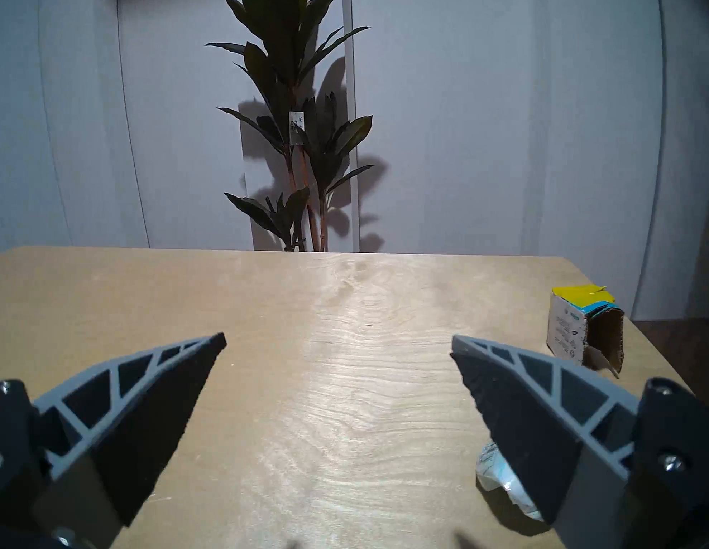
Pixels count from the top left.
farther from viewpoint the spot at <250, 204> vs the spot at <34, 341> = spot at <250, 204>
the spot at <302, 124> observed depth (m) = 1.28
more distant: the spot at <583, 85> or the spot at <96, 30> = spot at <96, 30>
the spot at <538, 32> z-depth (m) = 1.25
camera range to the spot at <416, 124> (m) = 1.52
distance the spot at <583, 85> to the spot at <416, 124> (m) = 0.69
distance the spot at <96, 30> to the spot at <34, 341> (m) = 1.90
